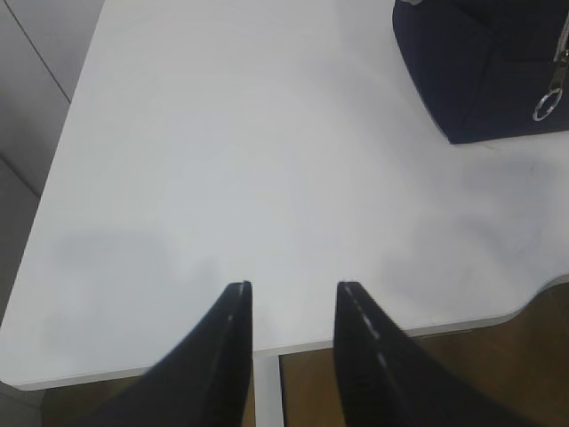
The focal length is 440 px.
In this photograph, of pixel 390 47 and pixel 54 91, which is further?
pixel 54 91

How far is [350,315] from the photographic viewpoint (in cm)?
9.7

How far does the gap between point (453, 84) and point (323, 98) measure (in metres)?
0.12

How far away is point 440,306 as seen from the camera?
0.29 meters

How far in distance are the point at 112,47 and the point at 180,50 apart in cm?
8.5

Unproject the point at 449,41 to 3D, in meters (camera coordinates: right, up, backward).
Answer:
(0.138, 0.131, -0.367)

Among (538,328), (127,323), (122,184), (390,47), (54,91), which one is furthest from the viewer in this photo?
(538,328)

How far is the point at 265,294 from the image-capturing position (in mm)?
308

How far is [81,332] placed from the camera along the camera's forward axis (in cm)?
30.1

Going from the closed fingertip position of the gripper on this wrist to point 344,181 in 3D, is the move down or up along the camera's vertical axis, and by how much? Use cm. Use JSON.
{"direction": "up", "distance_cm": 5.1}

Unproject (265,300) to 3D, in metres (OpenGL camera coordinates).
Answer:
(-0.013, -0.071, -0.306)

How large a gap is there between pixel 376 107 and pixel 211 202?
18.7cm

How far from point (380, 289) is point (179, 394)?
253mm

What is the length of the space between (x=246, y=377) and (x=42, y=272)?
0.28 m

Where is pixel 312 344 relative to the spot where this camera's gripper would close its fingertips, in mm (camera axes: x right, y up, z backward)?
(16, -60, -168)

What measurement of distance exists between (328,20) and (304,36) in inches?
1.68

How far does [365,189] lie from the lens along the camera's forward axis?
1.195ft

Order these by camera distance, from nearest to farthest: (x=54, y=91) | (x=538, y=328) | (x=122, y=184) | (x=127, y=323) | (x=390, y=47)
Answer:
1. (x=127, y=323)
2. (x=122, y=184)
3. (x=390, y=47)
4. (x=54, y=91)
5. (x=538, y=328)

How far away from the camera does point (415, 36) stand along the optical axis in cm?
43.2

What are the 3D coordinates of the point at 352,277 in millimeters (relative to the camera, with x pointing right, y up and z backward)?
(49, -56, -313)

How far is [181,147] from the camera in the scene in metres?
0.41

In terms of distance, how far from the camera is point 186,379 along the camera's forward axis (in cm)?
7.3

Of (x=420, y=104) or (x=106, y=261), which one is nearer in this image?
(x=106, y=261)

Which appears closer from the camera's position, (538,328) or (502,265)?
(502,265)

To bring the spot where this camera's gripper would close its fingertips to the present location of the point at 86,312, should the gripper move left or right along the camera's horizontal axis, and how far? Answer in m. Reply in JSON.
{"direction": "left", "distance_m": 0.141}

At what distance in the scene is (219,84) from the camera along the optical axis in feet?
1.52

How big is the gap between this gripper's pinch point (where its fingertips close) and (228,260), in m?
0.21
